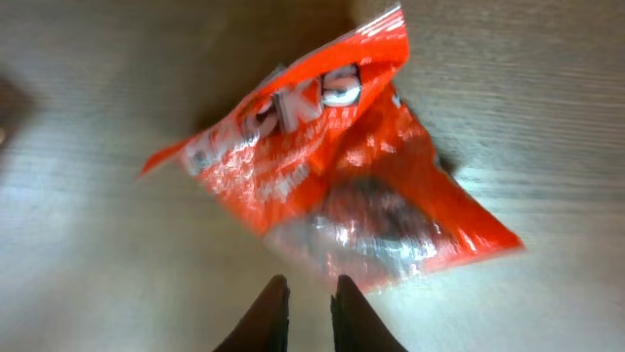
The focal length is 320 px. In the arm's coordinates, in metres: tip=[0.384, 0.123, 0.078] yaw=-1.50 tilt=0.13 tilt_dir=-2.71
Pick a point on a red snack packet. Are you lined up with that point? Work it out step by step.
Red snack packet: pixel (315, 160)
Going straight down, the gripper lands at: (304, 188)
Gap right in the image ≈ 0.005 m
Gap up in the image ≈ 0.012 m
Image right, in the arm's axes = (cos(yaw), sin(yaw)) = (cos(-1.50), sin(-1.50)) = (0.071, -0.997)
Image up, in the arm's axes = (-sin(yaw), cos(yaw)) = (0.997, 0.071)
Move = gap right * image right + gap up * image up = 0.005 * (0.071, -0.997) + 0.012 * (0.997, 0.071) = (0.012, -0.004) m
New position = tip + move = (0.384, 0.123) + (0.012, -0.004) = (0.396, 0.119) m
Length of the move = sqrt(0.012^2 + (-0.004)^2) = 0.013 m
Lined up (within 0.02 m)? 0.013 < 0.02, so yes
